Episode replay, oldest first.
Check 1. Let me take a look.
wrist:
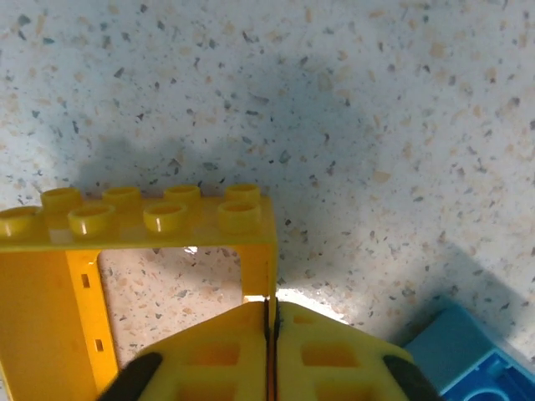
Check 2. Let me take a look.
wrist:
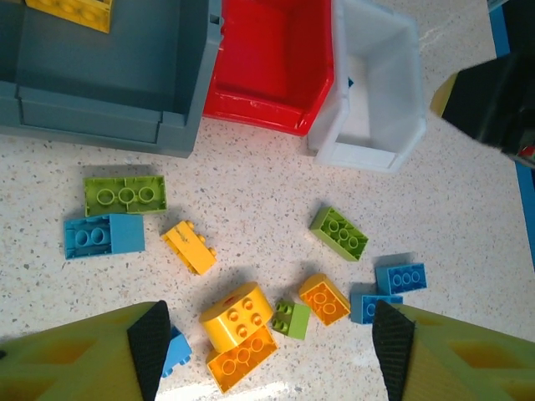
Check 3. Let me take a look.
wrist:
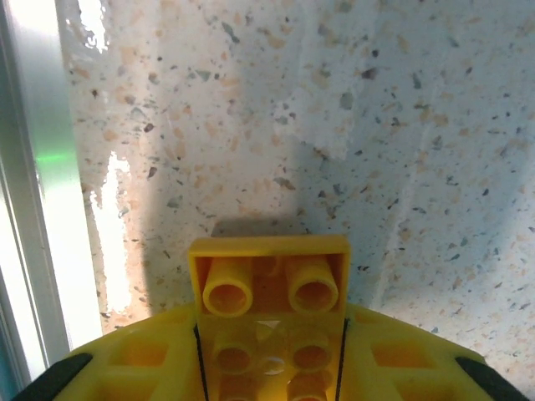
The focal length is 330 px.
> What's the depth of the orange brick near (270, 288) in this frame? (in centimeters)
7.1
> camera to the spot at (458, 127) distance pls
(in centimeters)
7.7
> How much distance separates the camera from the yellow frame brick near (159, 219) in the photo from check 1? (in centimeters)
7.1
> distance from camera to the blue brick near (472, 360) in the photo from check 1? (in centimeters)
8.2
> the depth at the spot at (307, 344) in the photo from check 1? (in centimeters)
6.8
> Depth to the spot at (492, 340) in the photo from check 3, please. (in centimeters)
10.9
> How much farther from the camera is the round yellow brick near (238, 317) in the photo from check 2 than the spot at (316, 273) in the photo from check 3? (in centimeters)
21.4
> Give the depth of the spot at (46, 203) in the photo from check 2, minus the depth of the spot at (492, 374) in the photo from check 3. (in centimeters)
20.8
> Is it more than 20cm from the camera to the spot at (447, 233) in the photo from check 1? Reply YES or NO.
NO
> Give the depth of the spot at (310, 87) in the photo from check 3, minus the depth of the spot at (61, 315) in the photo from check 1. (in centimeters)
-2.8
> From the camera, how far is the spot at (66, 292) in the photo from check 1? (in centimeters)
10.0
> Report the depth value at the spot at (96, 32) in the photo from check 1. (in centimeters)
8.4
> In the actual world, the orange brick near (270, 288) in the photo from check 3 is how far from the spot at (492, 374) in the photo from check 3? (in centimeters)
4.3
